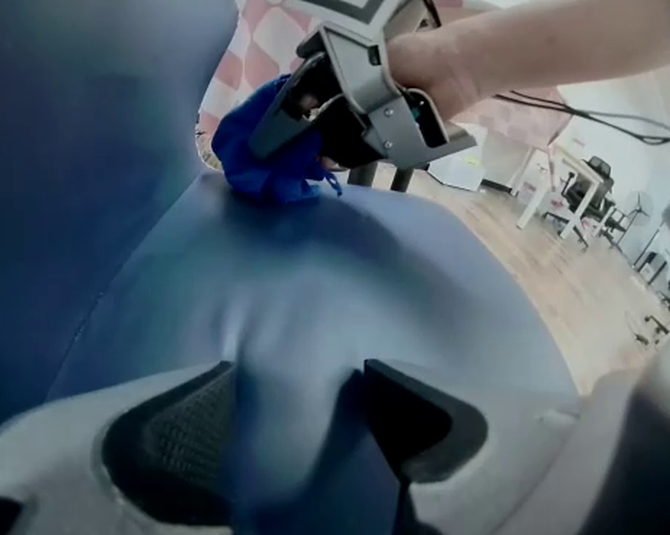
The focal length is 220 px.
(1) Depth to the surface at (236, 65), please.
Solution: 30.7 centimeters
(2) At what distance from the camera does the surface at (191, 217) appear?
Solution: 18.0 centimeters
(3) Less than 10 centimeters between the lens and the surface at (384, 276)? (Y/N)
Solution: N
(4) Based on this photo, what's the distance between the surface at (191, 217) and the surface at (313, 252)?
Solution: 12.4 centimeters
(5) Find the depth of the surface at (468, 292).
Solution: 18.9 centimeters
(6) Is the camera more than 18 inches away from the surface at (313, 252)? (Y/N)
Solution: N
